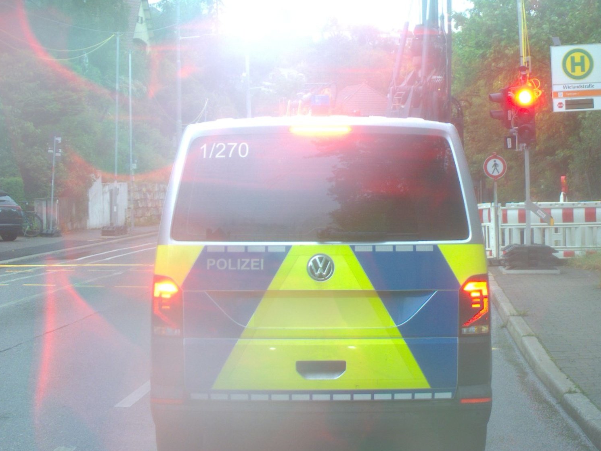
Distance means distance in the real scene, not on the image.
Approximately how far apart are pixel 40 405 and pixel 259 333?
3.60 meters

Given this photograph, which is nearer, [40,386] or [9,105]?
[40,386]

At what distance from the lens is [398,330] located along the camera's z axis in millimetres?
6993

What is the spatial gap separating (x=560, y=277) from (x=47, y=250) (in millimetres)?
14908

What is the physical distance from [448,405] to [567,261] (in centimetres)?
1749

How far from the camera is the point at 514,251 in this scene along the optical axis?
2266 centimetres

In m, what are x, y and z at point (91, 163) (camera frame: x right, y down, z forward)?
(-6.64, -1.96, 44.02)

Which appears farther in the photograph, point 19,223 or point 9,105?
point 19,223

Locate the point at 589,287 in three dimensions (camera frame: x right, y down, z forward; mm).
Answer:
(4086, 864, 19463)

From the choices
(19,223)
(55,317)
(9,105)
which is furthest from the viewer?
(19,223)

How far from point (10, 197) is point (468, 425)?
31.0 metres

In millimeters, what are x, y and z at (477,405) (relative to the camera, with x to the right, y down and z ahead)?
(892, 901, 6944)

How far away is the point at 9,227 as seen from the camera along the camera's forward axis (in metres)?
36.7

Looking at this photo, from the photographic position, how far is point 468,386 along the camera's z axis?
7004mm

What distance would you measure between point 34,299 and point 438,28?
40.4 metres

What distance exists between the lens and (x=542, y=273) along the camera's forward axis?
72.3 ft

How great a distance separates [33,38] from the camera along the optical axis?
47629 millimetres

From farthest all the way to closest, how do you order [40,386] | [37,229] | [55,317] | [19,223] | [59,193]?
[59,193] → [37,229] → [19,223] → [55,317] → [40,386]

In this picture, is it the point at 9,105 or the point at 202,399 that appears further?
the point at 9,105

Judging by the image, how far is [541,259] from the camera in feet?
72.6

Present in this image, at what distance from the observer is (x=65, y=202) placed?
40.7 metres

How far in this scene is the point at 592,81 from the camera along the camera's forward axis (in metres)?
19.0

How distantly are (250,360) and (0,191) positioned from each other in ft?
102
